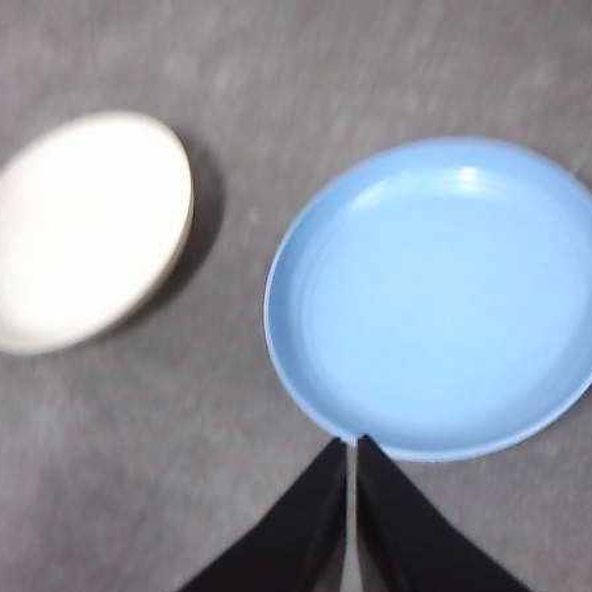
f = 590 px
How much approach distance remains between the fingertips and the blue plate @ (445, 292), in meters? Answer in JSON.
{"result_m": 0.227}

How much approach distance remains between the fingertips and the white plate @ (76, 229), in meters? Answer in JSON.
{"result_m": 0.341}

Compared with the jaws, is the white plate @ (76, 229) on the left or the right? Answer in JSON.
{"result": "left"}

